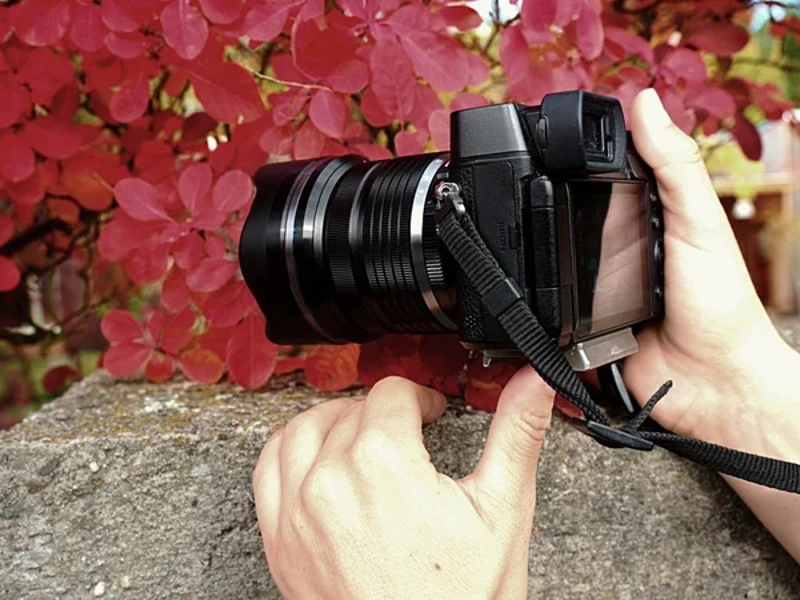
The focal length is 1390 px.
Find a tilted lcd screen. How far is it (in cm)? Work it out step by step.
Location: (610, 255)
Edges: (608, 182), (610, 330)
Span in pixels = sqrt((610 - 608)^2 + (330 - 182)^2) = 148 px
Real span: about 5.8 cm
Distance from the camera = focal length * real span / span in pixels = 1390 * 5.8 / 148 = 54.5 cm
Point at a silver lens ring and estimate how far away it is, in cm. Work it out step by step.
Location: (291, 243)
Edges: (298, 175), (323, 338)
Span in pixels = sqrt((323 - 298)^2 + (338 - 175)^2) = 165 px
Real span: about 6.7 cm
Distance from the camera = focal length * real span / span in pixels = 1390 * 6.7 / 165 = 56.4 cm
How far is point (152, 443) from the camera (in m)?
0.562
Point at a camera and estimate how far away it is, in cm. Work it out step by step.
Location: (512, 203)
Edges: (240, 259), (660, 215)
Span in pixels = sqrt((660 - 240)^2 + (259 - 215)^2) = 422 px
Real span: about 16.5 cm
Distance from the camera = focal length * real span / span in pixels = 1390 * 16.5 / 422 = 54.3 cm
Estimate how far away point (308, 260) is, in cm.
56.3
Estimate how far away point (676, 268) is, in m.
0.578
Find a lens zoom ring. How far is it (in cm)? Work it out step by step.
Location: (395, 246)
Edges: (391, 162), (400, 331)
Span in pixels = sqrt((400 - 391)^2 + (331 - 162)^2) = 169 px
Real span: about 6.7 cm
Distance from the camera = focal length * real span / span in pixels = 1390 * 6.7 / 169 = 55.1 cm
